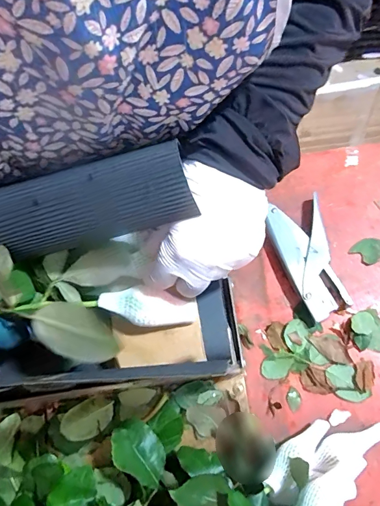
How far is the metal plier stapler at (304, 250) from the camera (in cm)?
45.5
